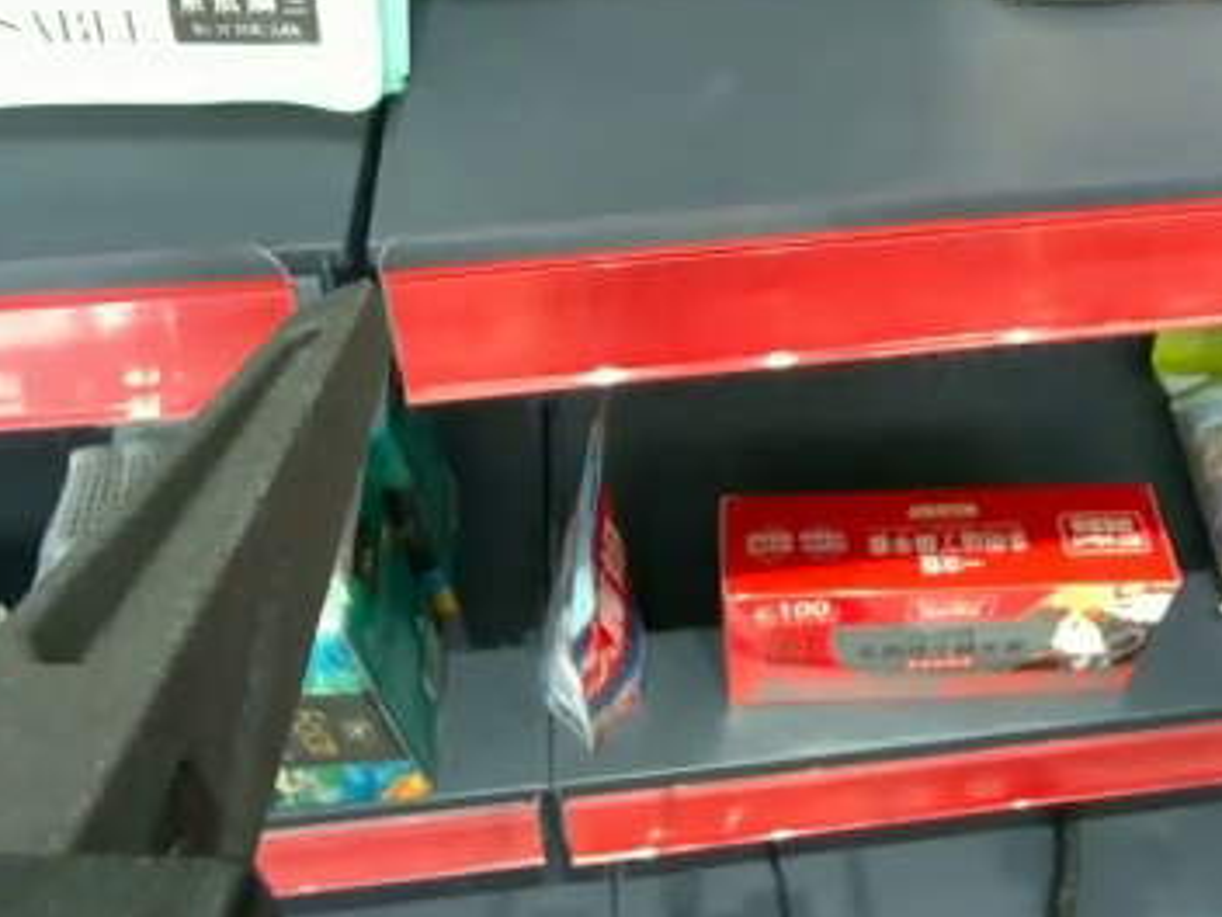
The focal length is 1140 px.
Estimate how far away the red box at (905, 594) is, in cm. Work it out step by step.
Actual span ≈ 23.6 cm
Endpoints: (726, 601), (1177, 584)
Apparent span = sqrt((1177 - 726)^2 + (601 - 584)^2) = 451 px
Depth = focal length * actual span / apparent span = 1140 * 23.6 / 451 = 59.7 cm
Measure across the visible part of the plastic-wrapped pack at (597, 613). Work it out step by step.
Actual span ≈ 15.2 cm
Endpoints: (588, 744), (607, 478)
Apparent span = sqrt((607 - 588)^2 + (744 - 478)^2) = 267 px
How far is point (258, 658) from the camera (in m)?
0.095
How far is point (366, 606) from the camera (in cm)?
52.8
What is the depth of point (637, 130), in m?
0.358
